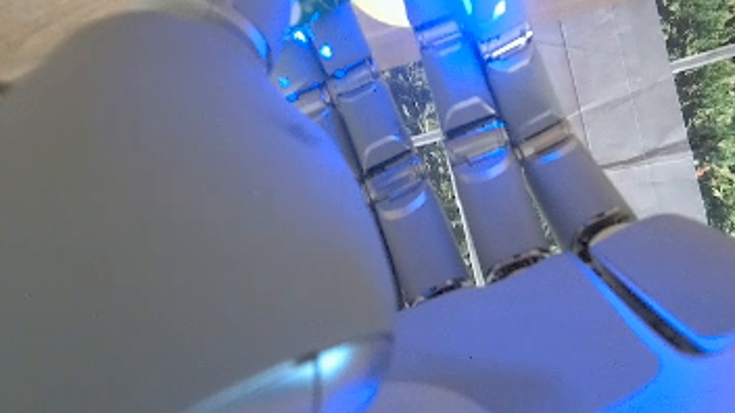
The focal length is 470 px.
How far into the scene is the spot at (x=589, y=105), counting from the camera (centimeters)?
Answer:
about 50.8 centimeters
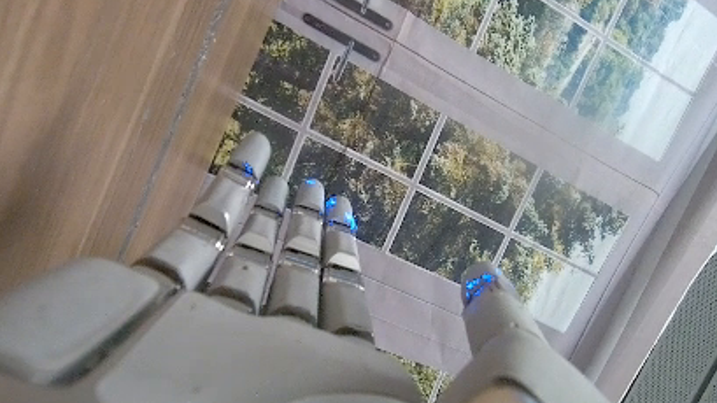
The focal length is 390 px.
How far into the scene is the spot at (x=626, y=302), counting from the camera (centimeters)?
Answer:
about 75.3 centimeters
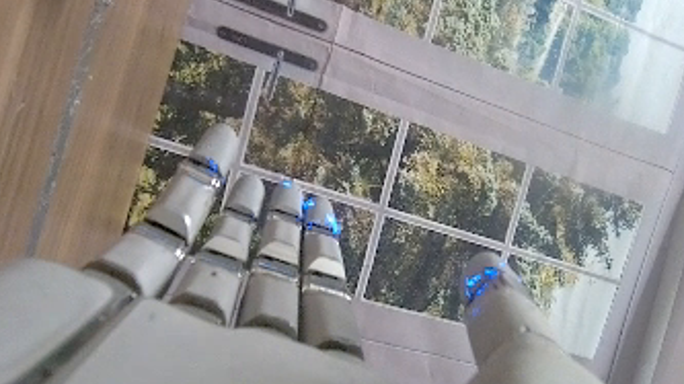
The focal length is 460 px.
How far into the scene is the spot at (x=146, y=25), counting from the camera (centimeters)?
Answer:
about 41.1 centimeters
